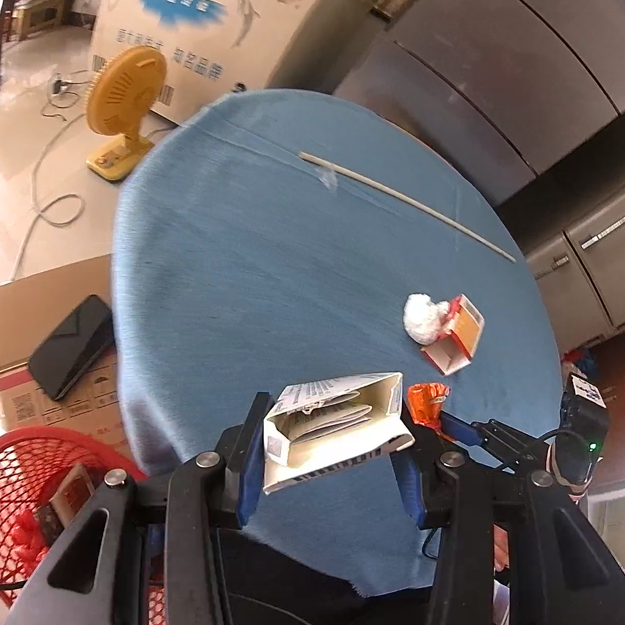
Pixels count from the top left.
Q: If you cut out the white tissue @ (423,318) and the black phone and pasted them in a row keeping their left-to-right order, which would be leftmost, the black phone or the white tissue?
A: The black phone
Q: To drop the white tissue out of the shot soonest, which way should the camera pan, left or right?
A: Left
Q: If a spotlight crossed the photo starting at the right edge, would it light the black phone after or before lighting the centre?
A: After
